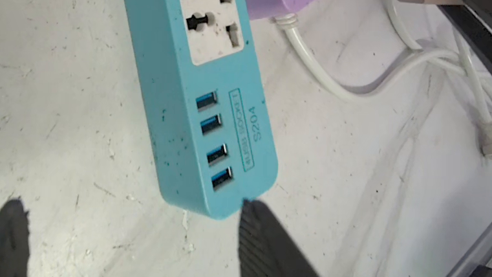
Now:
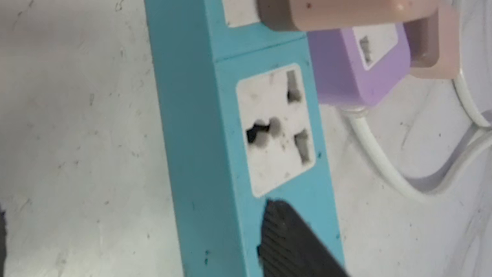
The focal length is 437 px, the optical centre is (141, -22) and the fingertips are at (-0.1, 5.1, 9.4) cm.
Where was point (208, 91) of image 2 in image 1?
out of view
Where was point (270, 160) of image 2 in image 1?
[206, 41]
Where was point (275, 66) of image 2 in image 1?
out of view
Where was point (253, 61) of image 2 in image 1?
out of view
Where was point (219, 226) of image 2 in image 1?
[170, 89]
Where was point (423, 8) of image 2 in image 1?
out of view
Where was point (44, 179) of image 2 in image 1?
[42, 57]
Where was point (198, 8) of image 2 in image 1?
out of view
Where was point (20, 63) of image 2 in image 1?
out of view
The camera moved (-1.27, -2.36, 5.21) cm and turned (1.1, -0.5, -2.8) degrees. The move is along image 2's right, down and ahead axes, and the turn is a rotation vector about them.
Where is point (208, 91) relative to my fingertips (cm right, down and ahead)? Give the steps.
In image 1: out of view, so can't triangulate
Depth by eye: about 13.6 cm
Right of the camera: about 2.1 cm
Down from the camera: about 3.3 cm
From the fingertips = (right, down, depth) - fingertips = (2.1, 3.3, 13.6) - (-0.1, 5.1, 9.4) = (2.2, -1.8, 4.2) cm
Between the fingers? no
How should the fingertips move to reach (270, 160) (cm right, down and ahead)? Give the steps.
In image 1: (206, 41)
Lens distortion: small
Corrected for the turn = (206, 41) rotated by (-1.1, 0.5, 2.8) degrees = (207, 53)
Disparity in y = 53 - 160 = -107 px
Pixels from centre = 53 - (-22) = 75 px
Depth = (focal length * move down - pixels from centre * move ahead) / disparity = (437 * (-2.36) - 75 * 5.21) / (-107) = (-1031.32 - 390.75) / (-107) = -1422.07 / (-107) = 13.3 cm
Right of the camera: about 3.9 cm
Down from the camera: about 5.2 cm
From the fingertips = (right, down, depth) - fingertips = (3.9, 5.2, 13.3) - (-0.1, 5.1, 9.4) = (4.0, 0.1, 3.9) cm
Between the fingers? no
